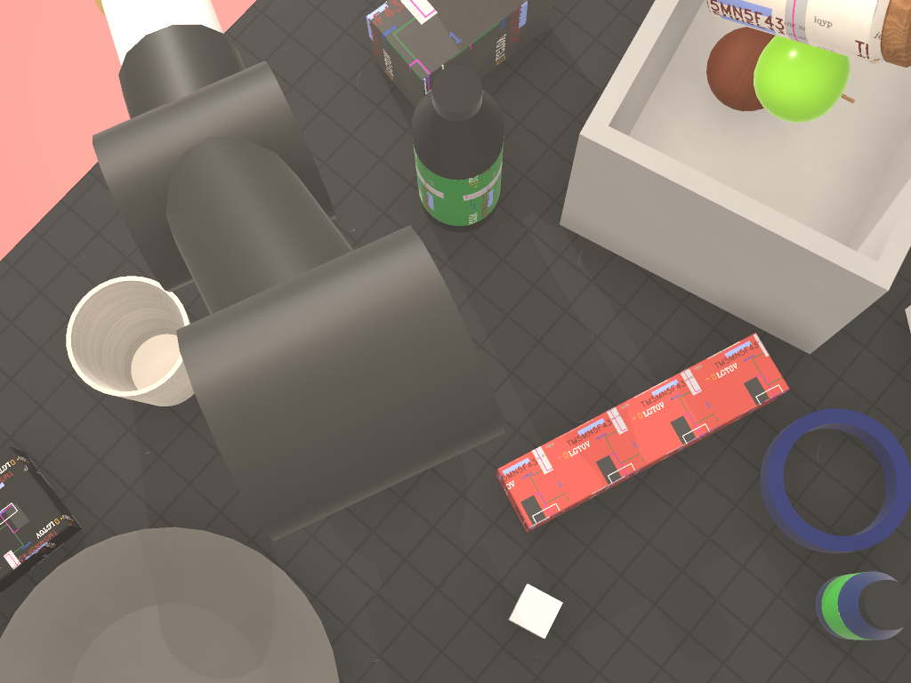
Is it the cup near (130, 341) or pixel (165, 172) that's farther from the camera? Answer: Looks like the cup near (130, 341).
Camera-to-box near (641, 432) range in metres? Answer: I'd estimate 0.827 m.
Where along the depth axis is pixel (68, 682), counting from the camera in metres? Answer: 0.831 m from the camera.
Are the camera and the ball near (737, 68) more than 2 m apart? Answer: No
Range to pixel (617, 220) in metres? Answer: It's about 0.835 m away.
